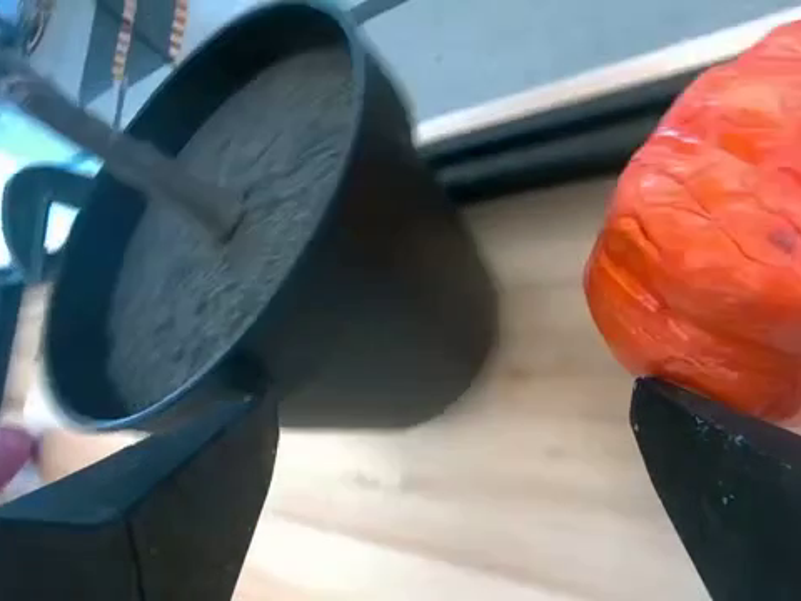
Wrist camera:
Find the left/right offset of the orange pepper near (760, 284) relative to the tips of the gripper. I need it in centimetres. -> right: 5.0 cm
